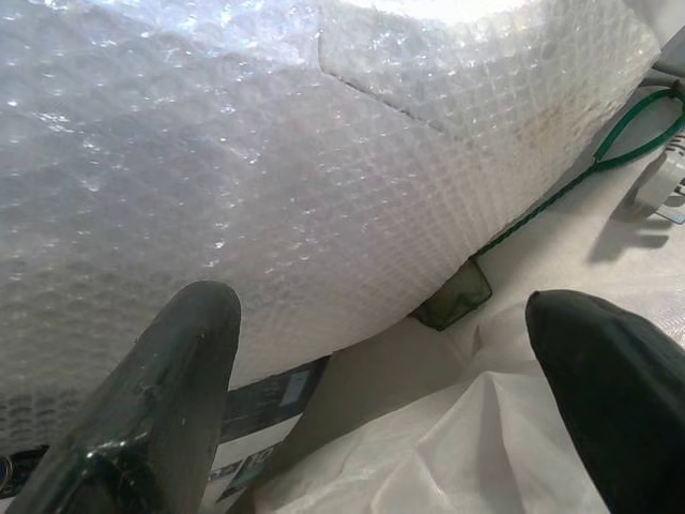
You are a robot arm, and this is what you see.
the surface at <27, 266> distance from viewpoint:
5.2 inches
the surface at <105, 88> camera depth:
4.3 inches
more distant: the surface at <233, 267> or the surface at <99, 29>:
The surface at <233, 267>
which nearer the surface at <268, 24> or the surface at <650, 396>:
The surface at <650, 396>
